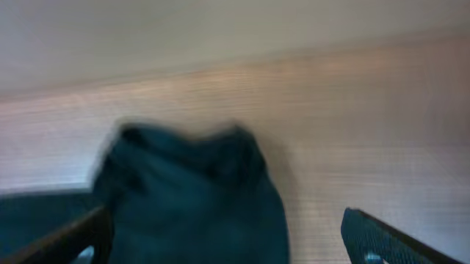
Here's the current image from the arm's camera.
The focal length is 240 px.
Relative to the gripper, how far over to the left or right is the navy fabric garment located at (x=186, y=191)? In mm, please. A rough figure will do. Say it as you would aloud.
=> left by forty millimetres
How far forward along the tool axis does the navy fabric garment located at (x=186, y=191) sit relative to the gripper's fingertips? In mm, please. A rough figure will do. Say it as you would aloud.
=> ninety-one millimetres
